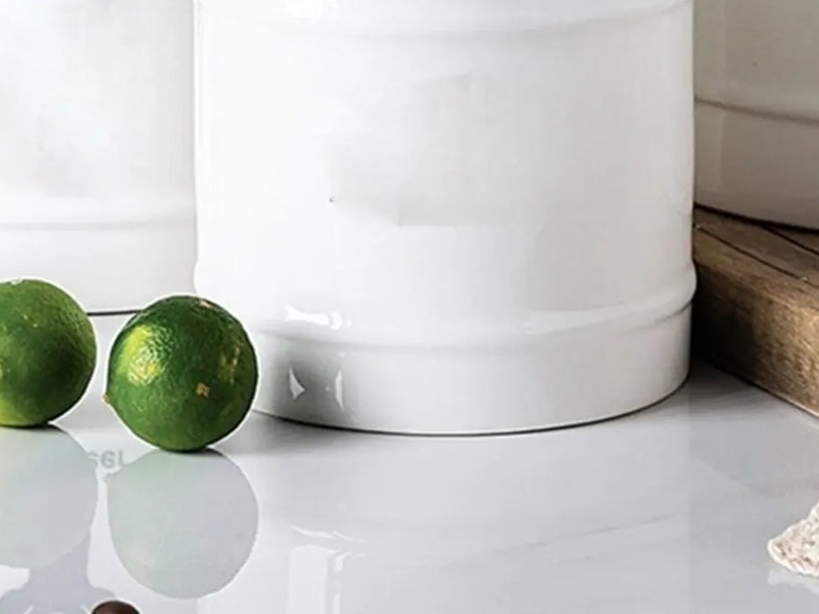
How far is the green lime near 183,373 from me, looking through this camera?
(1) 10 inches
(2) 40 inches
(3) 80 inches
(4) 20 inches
(2)
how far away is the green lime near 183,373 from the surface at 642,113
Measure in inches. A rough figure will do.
5 inches
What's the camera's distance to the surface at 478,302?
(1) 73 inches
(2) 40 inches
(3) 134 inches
(2)
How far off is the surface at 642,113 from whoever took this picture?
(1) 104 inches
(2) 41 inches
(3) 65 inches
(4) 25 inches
(2)
